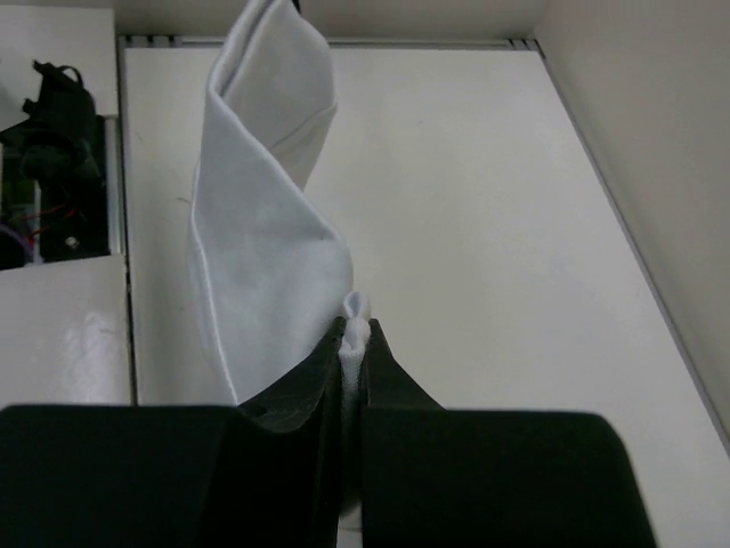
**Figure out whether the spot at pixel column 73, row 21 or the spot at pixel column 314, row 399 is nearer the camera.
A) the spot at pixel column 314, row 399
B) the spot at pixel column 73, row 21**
A)

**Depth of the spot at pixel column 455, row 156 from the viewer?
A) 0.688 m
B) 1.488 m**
A)

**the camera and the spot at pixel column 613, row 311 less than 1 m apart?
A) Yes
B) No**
A)

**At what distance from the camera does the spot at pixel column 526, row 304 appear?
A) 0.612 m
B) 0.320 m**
A)

